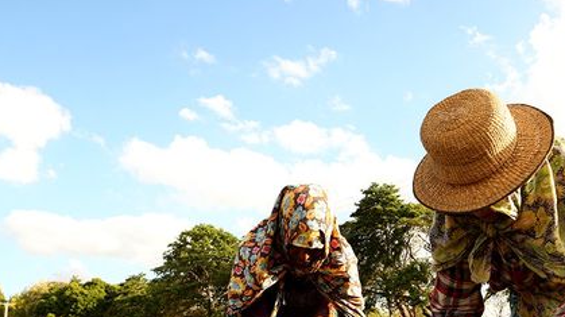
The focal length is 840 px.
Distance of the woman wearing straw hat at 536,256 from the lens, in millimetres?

2170

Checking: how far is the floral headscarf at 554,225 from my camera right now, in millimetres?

2126

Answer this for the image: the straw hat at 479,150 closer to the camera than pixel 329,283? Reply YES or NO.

YES

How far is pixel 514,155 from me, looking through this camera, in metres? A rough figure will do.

2.09

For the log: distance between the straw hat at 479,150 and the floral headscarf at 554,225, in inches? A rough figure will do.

11

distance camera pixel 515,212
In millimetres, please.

2122

